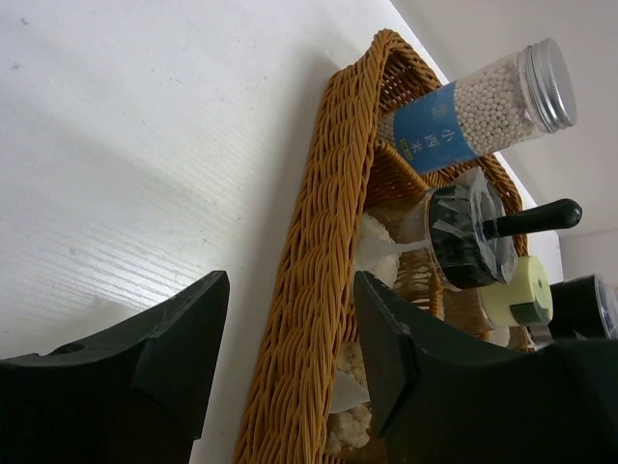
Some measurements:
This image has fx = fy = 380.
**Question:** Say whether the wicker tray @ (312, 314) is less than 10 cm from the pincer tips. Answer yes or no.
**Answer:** yes

